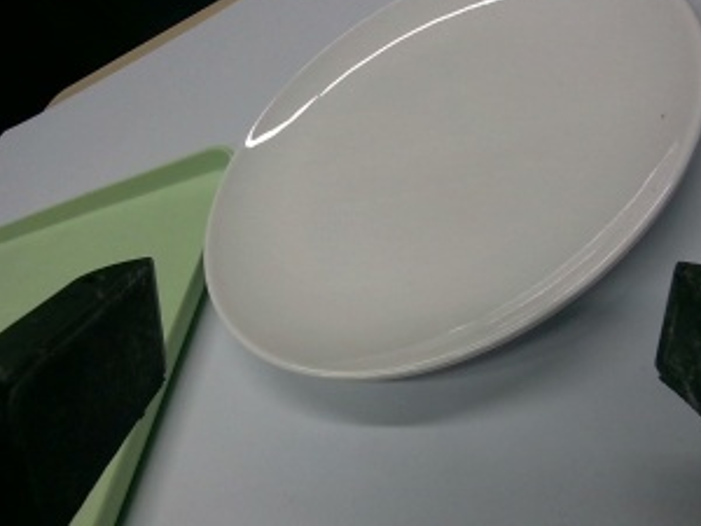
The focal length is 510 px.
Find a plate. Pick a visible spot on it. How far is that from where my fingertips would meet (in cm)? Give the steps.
Where the fingertips would meet: at (403, 274), depth ≈ 11.2 cm
Plate: at (456, 171), depth ≈ 19.5 cm
Ahead = object depth - fingertip depth = 19.5 - 11.2 = 8.3 cm
Right of the fingertips ≈ 2.7 cm
Down from the fingertips ≈ -3.5 cm
Distance = √(ahead² + right² + down²) = √(8.3² + 2.7² + (-3.5)²) = 9.4 cm
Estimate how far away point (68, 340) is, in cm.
6.4
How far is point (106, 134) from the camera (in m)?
0.456
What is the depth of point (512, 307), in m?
0.145
